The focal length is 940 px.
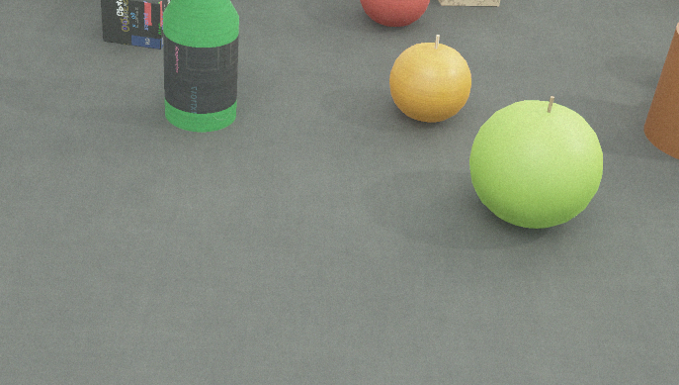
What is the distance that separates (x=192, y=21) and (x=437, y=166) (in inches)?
7.63

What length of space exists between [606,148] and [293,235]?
0.867ft

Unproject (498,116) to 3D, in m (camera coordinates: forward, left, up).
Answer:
(0.585, -0.100, 0.048)

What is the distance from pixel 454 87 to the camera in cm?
67.2

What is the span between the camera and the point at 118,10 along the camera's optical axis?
0.745 metres

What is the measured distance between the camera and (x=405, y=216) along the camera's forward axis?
0.604 meters

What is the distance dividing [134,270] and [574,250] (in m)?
0.271

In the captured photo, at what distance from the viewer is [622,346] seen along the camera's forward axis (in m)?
0.521

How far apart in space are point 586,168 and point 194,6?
0.273m

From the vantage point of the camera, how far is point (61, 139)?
0.641m

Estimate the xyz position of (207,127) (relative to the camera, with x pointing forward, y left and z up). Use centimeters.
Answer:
(66.3, 9.3, 4.6)

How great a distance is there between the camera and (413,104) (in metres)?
0.678

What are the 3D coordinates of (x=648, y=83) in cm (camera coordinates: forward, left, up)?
(79.3, -26.3, 9.2)

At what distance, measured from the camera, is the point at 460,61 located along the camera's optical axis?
0.679 meters

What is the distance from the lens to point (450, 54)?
2.226 feet

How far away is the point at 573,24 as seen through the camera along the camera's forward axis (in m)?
0.880
